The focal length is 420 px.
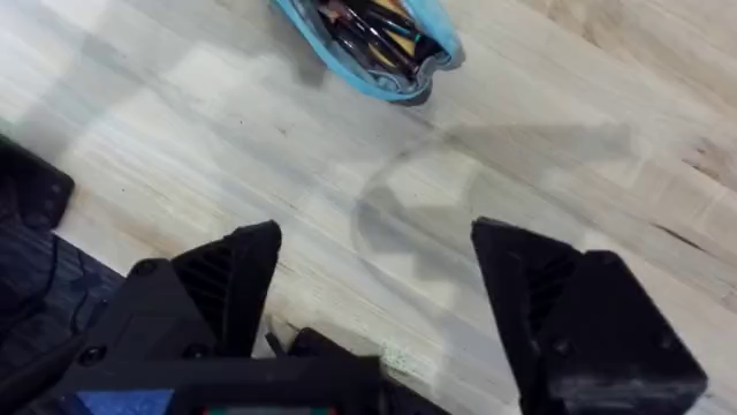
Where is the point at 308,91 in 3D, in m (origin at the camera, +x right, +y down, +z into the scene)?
(-0.064, -0.108, 0.412)

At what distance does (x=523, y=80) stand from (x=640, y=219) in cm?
16.9

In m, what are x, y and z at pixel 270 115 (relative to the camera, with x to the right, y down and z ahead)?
(-0.103, -0.086, 0.422)

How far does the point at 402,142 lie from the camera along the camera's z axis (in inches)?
16.08

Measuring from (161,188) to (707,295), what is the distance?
0.552 metres

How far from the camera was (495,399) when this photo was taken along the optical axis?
0.441 m

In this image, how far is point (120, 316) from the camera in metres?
0.126

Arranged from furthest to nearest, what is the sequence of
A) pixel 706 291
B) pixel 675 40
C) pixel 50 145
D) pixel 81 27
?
pixel 50 145 → pixel 81 27 → pixel 706 291 → pixel 675 40

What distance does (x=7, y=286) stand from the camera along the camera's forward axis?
61.64 inches

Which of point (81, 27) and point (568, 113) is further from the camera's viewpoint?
point (81, 27)

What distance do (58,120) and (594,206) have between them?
0.559 m

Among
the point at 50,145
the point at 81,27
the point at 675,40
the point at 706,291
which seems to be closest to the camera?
the point at 675,40

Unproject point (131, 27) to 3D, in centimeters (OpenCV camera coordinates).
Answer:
(-24.4, -17.7, 42.6)

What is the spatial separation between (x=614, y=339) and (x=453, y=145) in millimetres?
312

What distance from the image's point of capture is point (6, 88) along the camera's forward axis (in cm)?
45.6

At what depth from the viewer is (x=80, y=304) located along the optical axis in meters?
1.534

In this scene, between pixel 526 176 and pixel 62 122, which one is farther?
pixel 62 122

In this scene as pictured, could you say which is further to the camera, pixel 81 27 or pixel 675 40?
pixel 81 27

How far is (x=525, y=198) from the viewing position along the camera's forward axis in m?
0.401

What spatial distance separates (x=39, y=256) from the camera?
1523 mm

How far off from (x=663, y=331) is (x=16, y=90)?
0.597m

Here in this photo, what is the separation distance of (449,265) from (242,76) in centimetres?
28.0

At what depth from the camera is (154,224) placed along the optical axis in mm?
460
